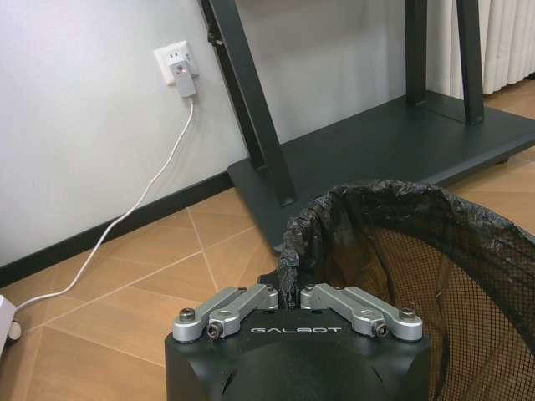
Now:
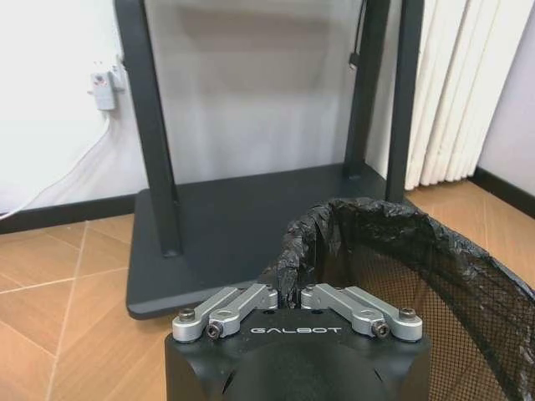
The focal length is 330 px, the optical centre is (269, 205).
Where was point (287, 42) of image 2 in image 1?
out of view
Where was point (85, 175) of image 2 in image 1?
[179, 164]
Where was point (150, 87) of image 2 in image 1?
[246, 49]
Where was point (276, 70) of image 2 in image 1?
[325, 20]
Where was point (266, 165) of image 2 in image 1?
[331, 117]
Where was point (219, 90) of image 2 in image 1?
[278, 53]
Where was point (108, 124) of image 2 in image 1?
[192, 110]
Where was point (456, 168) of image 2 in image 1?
[519, 68]
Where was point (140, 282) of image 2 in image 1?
[273, 229]
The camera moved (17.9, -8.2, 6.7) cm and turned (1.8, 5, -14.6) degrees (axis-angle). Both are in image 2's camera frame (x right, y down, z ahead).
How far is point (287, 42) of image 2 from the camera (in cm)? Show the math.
In image 1: out of view, so can't triangulate
Estimated depth: about 84.6 cm
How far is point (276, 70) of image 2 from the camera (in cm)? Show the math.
In image 1: (325, 20)
Lens distortion: small
Corrected for the turn = (325, 20) rotated by (-1.8, -5, 14.6) degrees = (337, 52)
Disparity in x = 337 - 276 = 61 px
Pixels from centre = 337 - 269 = 68 px
Depth = (focal length * move right - pixels from centre * move ahead) / disparity = (330 * 17.9 - 68 * 6.7) / 61 = (5907 - 455.6) / 61 = 5451.4 / 61 = 89.4 cm
